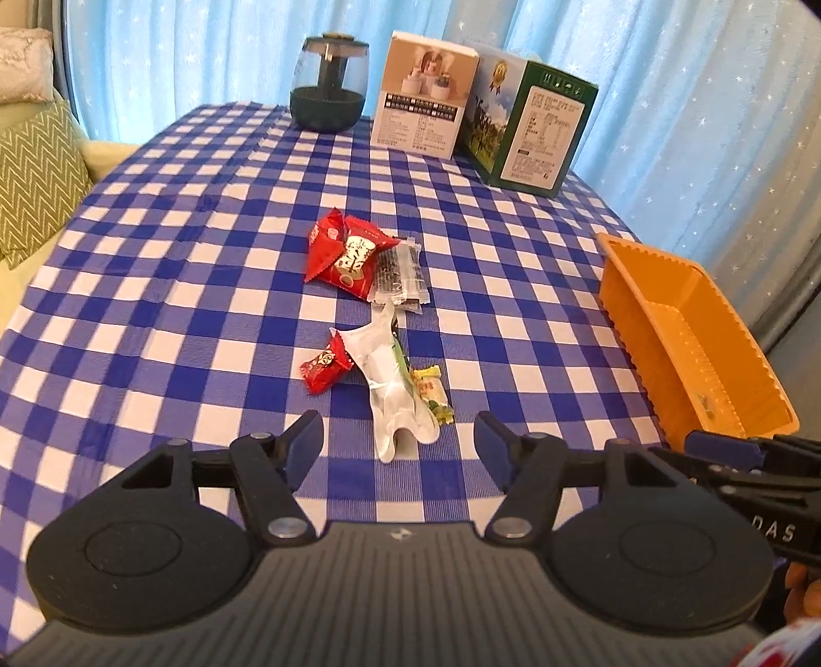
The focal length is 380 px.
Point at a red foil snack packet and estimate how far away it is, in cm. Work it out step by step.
Pixel: (332, 362)
Endpoints: (304, 380), (344, 346)
Size in pixels = sqrt((344 - 304)^2 + (380 - 346)^2) = 52 px
Real size ≈ 3.5 cm
Depth = focal length * real size / size in pixels = 380 * 3.5 / 52 = 25.6 cm
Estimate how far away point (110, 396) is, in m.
0.201
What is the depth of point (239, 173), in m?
0.417
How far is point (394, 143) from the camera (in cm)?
55.9
